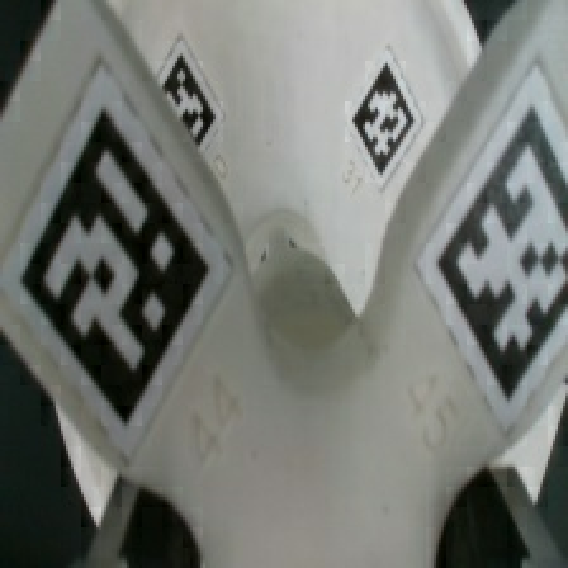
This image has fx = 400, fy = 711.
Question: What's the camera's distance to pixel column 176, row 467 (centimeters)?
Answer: Maybe 6.8 cm.

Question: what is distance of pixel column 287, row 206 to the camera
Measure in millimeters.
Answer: It's about 182 mm away.

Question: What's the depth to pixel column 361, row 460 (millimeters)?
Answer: 71 mm.

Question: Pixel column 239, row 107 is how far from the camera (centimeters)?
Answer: 17.5 cm.

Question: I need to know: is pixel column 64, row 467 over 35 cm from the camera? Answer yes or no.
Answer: no

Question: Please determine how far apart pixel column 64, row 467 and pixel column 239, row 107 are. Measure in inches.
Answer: It's about 5.1 in.

